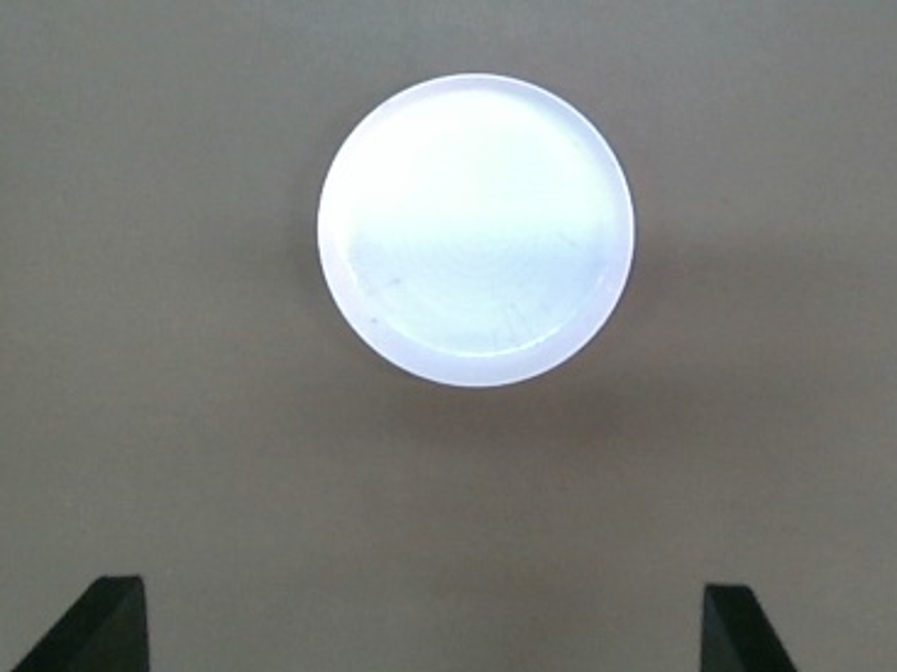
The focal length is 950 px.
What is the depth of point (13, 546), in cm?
61.9
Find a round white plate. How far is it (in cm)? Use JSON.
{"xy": [475, 228], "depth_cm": 56.4}
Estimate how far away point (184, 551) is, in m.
0.616
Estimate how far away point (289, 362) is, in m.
0.591
